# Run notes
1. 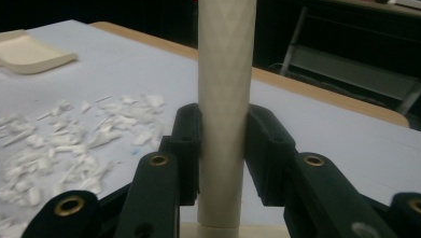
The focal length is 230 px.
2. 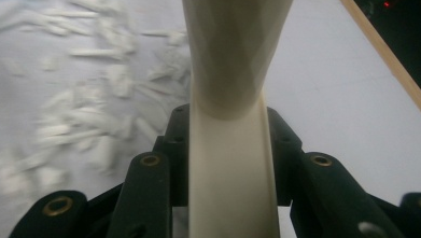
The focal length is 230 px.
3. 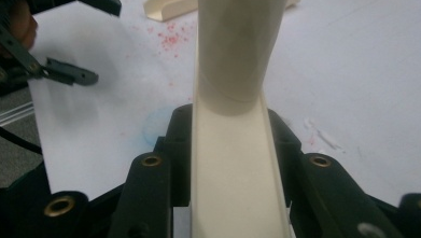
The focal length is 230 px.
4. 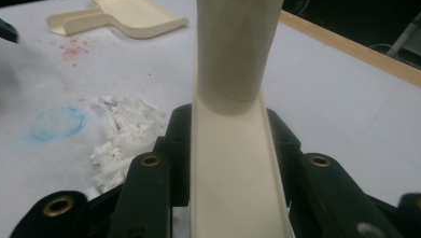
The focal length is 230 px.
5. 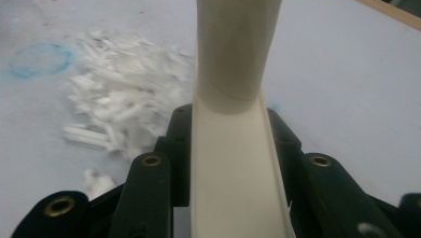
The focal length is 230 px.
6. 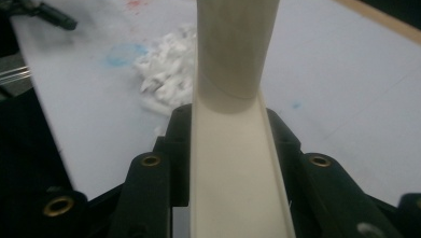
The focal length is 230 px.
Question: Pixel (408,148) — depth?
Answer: Roughly 243 millimetres

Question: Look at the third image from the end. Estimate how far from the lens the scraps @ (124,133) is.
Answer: Roughly 226 millimetres

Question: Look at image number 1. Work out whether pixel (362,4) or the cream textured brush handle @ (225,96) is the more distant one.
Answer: Pixel (362,4)

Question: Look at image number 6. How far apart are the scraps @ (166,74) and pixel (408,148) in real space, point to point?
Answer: Roughly 267 millimetres

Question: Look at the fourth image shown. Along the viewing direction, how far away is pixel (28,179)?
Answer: Roughly 188 millimetres

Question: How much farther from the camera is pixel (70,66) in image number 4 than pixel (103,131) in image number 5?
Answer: 120 millimetres

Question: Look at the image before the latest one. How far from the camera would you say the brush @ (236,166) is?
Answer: Roughly 78 millimetres

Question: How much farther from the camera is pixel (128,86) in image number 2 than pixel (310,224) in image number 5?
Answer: 75 millimetres

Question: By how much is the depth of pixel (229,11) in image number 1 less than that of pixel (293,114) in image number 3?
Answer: 131 millimetres

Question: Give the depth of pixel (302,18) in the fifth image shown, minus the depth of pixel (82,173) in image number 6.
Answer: 111 millimetres

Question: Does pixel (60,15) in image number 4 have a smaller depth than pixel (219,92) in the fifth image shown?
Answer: No

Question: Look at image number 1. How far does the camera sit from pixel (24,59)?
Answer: Roughly 409 millimetres

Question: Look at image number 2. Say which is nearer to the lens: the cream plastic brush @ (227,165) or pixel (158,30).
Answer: The cream plastic brush @ (227,165)

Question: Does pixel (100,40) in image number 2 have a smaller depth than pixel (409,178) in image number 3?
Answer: Yes

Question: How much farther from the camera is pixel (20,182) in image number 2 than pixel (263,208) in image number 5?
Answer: 29 millimetres

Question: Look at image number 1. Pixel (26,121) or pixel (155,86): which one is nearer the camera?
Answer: Pixel (26,121)

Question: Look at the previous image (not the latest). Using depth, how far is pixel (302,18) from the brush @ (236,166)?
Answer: Roughly 288 millimetres

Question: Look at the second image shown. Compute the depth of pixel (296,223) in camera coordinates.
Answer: Roughly 75 millimetres

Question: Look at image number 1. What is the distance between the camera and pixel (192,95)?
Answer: Roughly 382 millimetres

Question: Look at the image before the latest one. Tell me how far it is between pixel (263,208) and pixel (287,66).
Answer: Roughly 201 millimetres

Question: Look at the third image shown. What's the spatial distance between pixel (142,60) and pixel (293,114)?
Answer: Roughly 174 millimetres

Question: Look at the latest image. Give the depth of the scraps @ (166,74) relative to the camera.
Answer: Roughly 270 millimetres

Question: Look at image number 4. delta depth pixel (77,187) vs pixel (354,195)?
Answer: Roughly 128 millimetres

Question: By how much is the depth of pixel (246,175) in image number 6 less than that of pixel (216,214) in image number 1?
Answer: 31 millimetres

